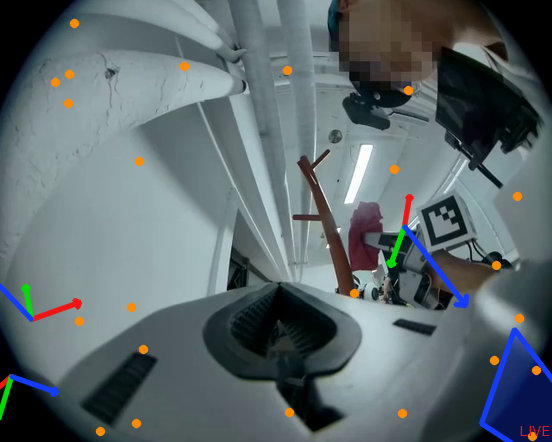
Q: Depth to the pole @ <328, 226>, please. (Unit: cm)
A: 29.2 cm
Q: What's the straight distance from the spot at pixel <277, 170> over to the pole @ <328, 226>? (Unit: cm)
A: 61.0 cm
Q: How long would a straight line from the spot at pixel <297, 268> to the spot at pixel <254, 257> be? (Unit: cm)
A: 184.4 cm
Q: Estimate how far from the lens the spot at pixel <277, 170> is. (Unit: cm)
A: 78.9 cm
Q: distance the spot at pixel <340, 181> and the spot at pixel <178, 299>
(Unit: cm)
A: 284.6 cm
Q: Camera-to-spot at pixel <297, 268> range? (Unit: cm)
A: 307.2 cm
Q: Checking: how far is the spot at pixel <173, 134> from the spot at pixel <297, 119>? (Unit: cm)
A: 57.7 cm
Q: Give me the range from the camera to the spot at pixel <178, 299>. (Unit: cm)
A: 30.4 cm
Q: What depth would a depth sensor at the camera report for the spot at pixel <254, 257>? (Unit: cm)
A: 156.0 cm
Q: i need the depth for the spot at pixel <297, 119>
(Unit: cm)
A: 57.6 cm
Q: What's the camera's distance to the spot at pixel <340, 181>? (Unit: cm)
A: 242.6 cm
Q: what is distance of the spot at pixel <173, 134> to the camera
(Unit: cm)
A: 33.1 cm
